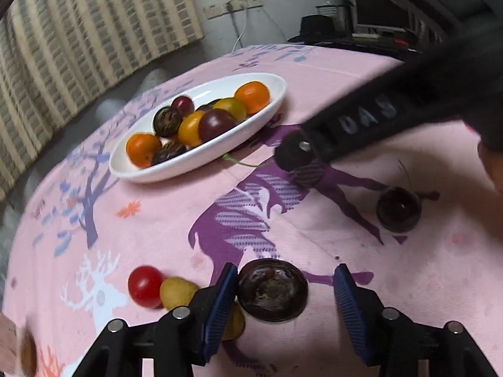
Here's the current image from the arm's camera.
Operator: The gripper is over the yellow fruit at (235,327) and must go to the red cherry tomato at (145,280). Which way across the image should it move, left or right?
Robot: Left
Operator: Would the red cherry tomato at (145,280) have to shift right in the image to move horizontally toward the yellow fruit at (235,327)?
Robot: Yes
